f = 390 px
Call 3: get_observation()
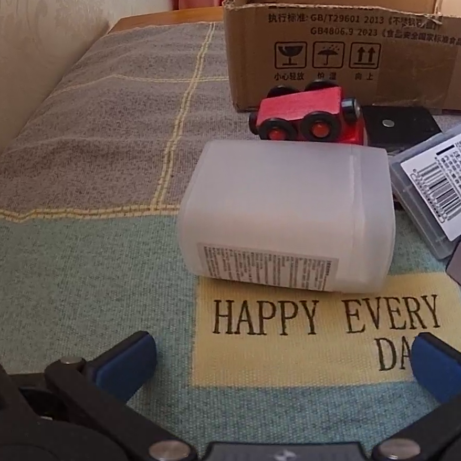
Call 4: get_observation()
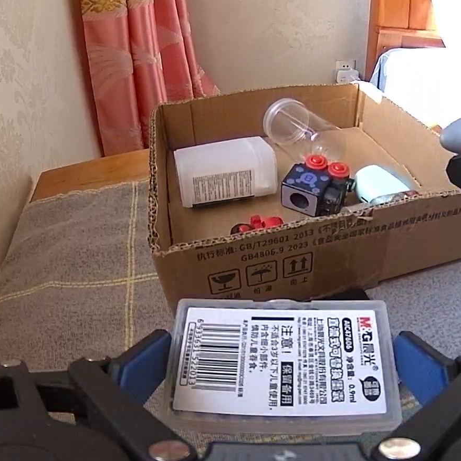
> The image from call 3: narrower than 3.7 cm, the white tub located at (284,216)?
No.
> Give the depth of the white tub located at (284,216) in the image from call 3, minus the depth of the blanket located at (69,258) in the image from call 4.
-16.6 cm.
